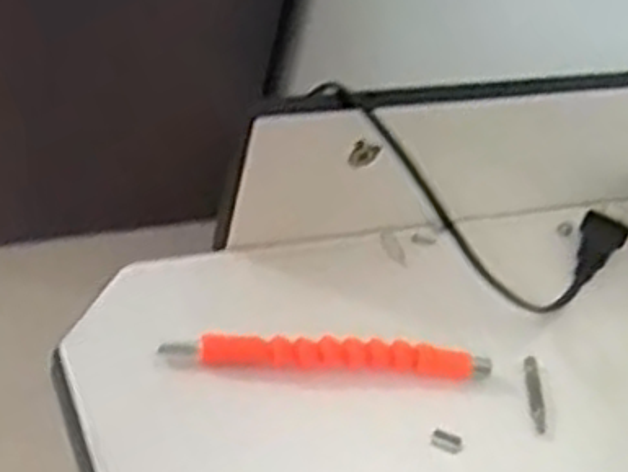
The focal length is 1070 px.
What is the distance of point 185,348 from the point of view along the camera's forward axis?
0.53m

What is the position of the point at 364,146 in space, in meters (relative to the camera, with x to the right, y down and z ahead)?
(0.027, -0.049, 0.585)

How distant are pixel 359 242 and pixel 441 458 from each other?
0.480ft

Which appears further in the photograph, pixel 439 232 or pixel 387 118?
pixel 439 232

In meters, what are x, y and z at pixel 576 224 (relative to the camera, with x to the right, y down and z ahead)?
(0.159, -0.007, 0.674)

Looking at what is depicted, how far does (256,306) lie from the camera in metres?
0.57

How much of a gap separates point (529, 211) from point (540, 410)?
16.4 cm

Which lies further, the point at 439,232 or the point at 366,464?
the point at 439,232

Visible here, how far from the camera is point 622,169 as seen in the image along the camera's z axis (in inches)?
27.11

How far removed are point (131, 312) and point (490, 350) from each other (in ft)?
0.61

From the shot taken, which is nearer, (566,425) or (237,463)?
(237,463)

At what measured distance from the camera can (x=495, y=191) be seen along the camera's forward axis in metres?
0.66

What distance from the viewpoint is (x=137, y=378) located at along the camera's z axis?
51.9 cm

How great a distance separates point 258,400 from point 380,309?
10.4 cm

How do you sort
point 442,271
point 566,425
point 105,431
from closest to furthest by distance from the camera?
point 105,431 < point 566,425 < point 442,271

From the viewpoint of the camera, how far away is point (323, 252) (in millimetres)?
616

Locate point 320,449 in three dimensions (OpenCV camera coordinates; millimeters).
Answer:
(3, 100, 512)

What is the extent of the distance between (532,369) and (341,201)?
135 millimetres

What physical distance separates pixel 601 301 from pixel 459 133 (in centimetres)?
12.6

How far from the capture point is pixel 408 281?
0.62m

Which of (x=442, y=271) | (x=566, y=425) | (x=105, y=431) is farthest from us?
(x=442, y=271)

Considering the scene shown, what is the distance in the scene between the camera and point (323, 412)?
52.7cm

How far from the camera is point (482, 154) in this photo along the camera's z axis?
2.068ft
